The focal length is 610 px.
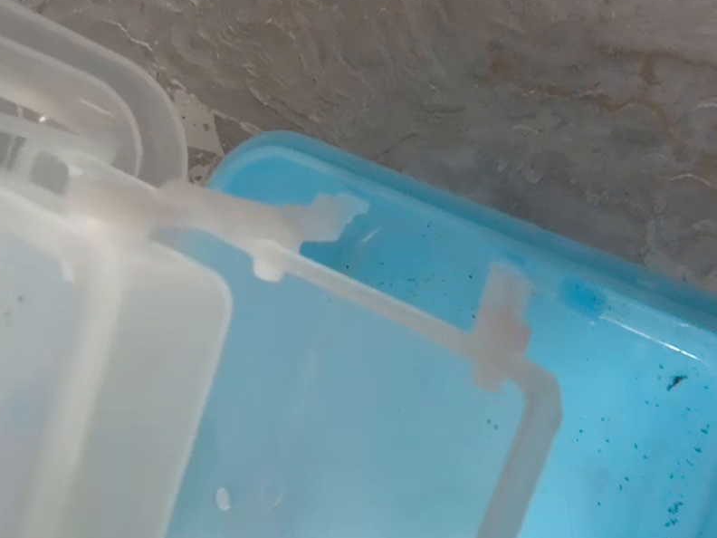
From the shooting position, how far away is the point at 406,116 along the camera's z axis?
0.224 meters

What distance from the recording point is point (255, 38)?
0.858 feet

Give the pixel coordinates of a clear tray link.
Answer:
[484, 494]

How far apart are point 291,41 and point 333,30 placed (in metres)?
0.019

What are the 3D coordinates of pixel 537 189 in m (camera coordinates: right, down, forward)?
(0.061, -0.025, 0.197)

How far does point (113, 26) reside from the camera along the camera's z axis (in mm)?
302

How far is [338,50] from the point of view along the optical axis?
242mm

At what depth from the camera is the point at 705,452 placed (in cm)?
16.4

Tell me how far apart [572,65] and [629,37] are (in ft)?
0.064

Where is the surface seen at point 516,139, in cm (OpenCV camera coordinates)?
(5.5, -4.2, 20.2)

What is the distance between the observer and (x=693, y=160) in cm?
17.5

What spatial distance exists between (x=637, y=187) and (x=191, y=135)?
183mm

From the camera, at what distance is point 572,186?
19.2 centimetres

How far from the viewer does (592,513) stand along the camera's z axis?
17.7 centimetres
